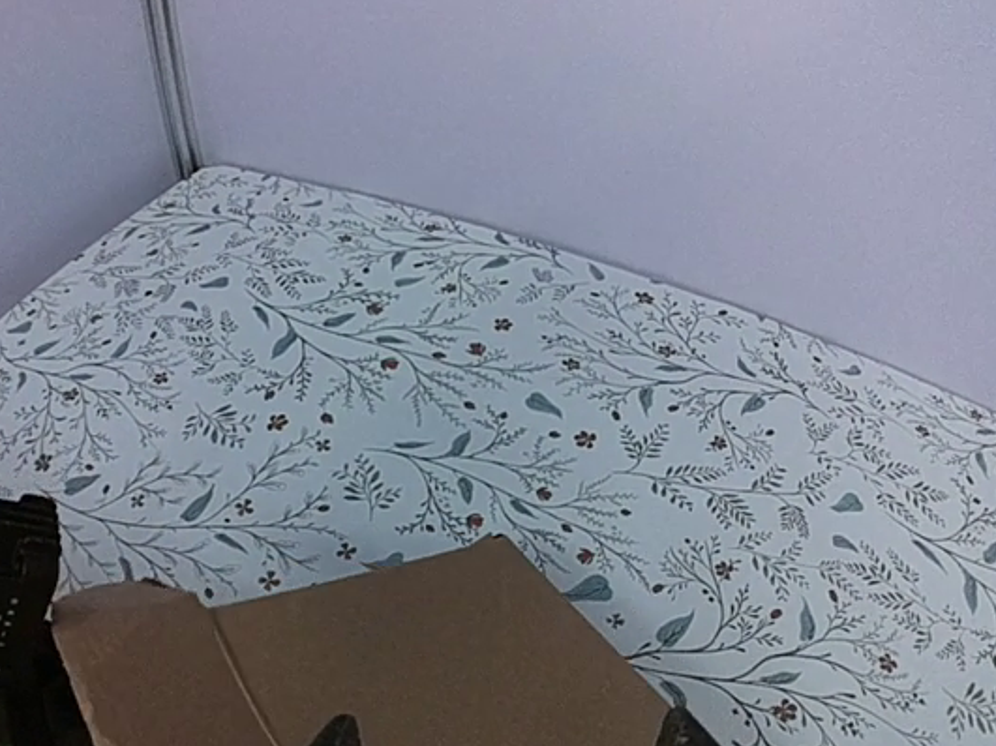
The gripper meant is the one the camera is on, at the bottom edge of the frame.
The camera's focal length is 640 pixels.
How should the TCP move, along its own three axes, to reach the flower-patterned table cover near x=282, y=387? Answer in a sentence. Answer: Move the gripper 176 mm left, 103 mm down and 401 mm forward.
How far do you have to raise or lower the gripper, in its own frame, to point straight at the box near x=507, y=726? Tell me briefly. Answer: Go 134 mm down.
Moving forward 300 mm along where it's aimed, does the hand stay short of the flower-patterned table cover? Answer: Yes.
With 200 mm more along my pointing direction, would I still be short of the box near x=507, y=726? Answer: No.
